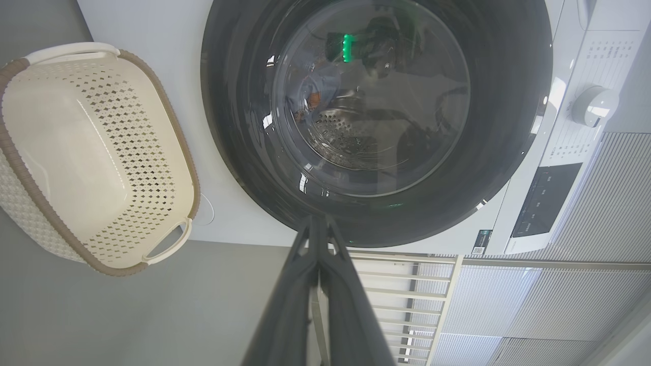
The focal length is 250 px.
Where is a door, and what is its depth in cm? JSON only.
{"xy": [234, 126], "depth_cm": 37.3}
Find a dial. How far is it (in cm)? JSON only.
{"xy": [590, 103], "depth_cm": 31.2}
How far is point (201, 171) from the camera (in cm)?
47.2
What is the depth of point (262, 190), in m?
0.413
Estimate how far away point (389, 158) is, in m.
0.409
